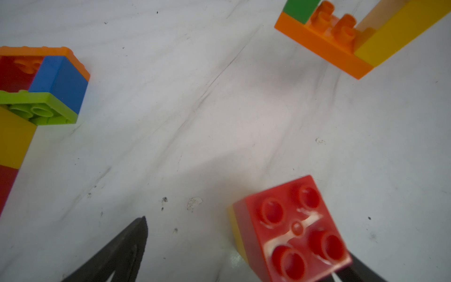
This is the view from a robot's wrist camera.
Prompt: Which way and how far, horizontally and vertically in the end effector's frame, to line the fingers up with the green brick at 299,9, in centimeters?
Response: right 4.4 cm, up 10.9 cm

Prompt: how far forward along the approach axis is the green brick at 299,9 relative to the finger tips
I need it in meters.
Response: 0.051 m

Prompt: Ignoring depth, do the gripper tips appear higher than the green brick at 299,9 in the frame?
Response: no

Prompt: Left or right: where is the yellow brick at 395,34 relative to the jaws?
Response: right

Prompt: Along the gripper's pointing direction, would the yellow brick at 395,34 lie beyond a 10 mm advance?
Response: yes

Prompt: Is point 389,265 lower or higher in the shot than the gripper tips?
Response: lower

